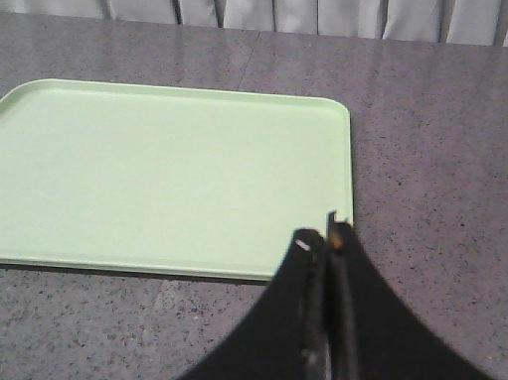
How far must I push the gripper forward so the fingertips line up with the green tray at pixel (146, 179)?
Roughly 304 mm.
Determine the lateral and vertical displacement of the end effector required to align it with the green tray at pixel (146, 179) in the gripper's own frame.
Shift 159 mm to the left and 128 mm down.
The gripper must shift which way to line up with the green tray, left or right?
Pretty sure it's left.
